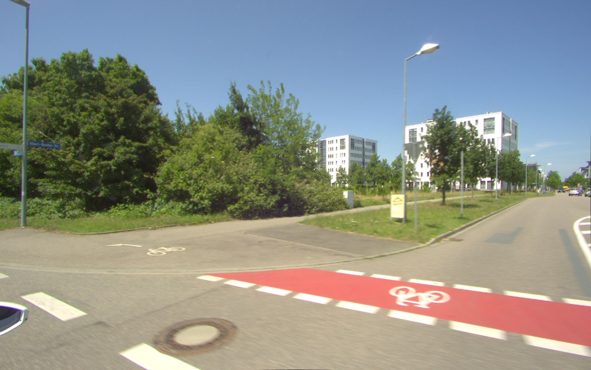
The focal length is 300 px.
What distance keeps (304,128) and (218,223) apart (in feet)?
34.5

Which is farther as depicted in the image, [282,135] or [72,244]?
[282,135]

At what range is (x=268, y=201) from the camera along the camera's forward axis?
1475cm

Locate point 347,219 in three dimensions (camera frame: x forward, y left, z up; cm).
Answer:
(1351, -230, -124)

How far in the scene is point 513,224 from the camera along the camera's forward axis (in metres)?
13.6

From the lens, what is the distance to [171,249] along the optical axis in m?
7.77

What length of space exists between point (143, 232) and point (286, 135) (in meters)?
11.0

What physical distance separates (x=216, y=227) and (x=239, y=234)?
1.89 metres

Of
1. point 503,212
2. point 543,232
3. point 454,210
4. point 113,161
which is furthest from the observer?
point 503,212

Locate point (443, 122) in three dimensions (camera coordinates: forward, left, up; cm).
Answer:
(2052, -1001, 445)

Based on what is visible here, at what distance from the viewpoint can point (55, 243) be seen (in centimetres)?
825

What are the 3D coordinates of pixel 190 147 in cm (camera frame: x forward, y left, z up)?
(1785, 620, 245)

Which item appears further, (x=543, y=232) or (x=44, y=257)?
(x=543, y=232)

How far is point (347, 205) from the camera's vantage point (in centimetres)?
2028

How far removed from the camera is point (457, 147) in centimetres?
1951

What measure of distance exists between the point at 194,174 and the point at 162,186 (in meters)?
2.57

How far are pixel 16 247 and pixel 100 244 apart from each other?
6.60 feet

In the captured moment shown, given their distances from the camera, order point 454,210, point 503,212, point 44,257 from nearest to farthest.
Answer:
point 44,257, point 454,210, point 503,212

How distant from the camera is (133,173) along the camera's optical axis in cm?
1609

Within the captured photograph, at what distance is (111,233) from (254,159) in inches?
328

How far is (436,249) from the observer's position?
8344 mm

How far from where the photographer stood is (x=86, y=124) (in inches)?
605

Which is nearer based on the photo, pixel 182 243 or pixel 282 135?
pixel 182 243
